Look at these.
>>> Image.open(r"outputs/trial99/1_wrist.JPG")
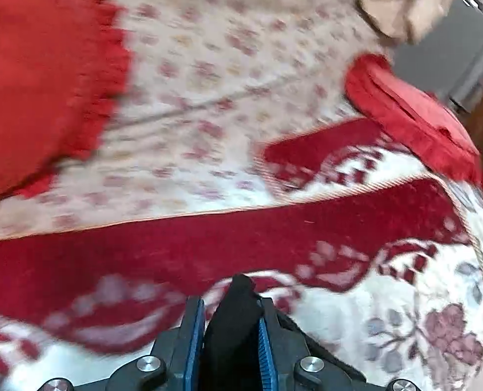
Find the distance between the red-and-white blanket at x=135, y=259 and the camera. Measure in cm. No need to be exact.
27
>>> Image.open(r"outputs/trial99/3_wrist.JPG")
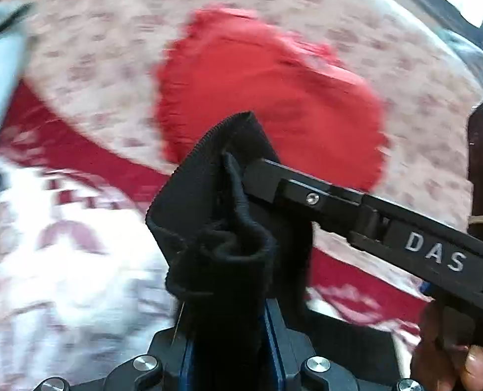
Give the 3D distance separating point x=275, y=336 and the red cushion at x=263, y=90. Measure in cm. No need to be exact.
42
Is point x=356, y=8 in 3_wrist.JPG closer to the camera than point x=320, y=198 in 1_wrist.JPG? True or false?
False.
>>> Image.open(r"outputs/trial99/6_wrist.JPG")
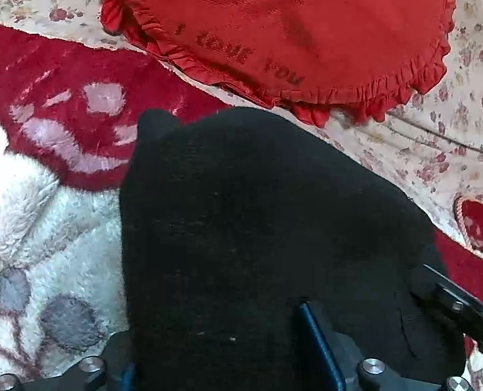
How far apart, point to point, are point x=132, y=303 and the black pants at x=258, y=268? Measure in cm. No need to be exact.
4
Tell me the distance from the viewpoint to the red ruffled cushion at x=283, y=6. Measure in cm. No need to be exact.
24
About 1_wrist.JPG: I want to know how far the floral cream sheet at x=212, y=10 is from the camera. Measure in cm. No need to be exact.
46
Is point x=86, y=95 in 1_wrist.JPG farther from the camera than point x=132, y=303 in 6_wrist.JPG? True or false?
True.
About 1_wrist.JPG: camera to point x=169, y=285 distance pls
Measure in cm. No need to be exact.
26
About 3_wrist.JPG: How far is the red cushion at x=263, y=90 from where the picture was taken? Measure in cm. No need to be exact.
45
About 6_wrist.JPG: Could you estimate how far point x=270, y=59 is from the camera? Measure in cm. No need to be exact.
28
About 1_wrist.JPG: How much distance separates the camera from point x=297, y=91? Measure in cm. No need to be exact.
57
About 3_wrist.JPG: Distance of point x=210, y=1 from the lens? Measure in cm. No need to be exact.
54
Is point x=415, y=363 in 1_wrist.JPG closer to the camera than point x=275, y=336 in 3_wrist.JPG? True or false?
False.
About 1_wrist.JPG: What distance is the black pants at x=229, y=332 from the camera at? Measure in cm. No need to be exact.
12
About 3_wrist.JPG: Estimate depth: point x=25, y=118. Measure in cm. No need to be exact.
36
